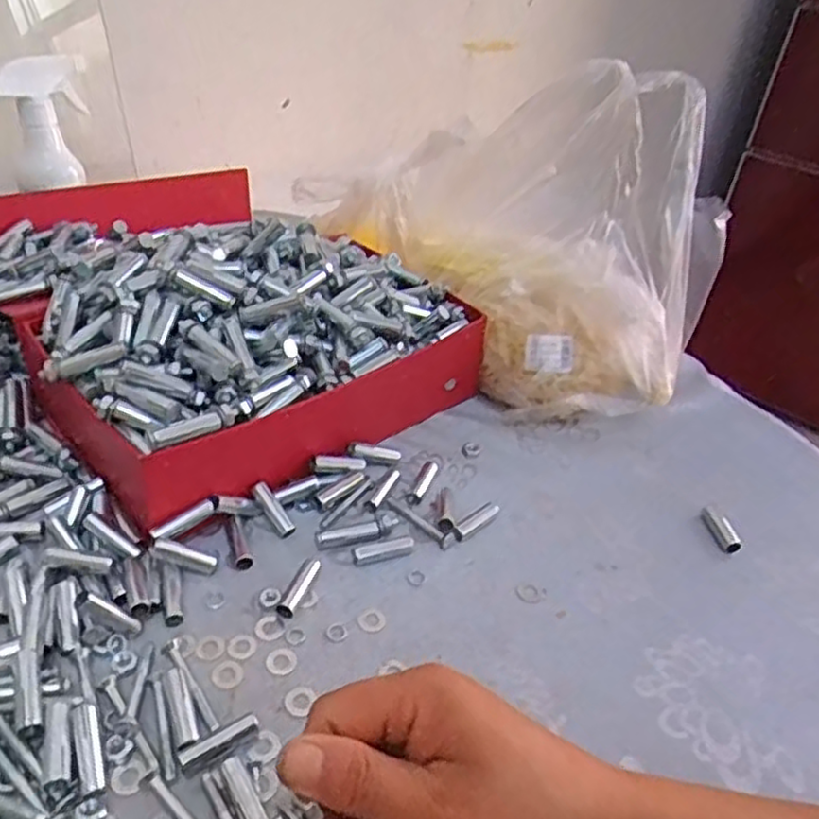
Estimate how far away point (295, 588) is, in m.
0.424
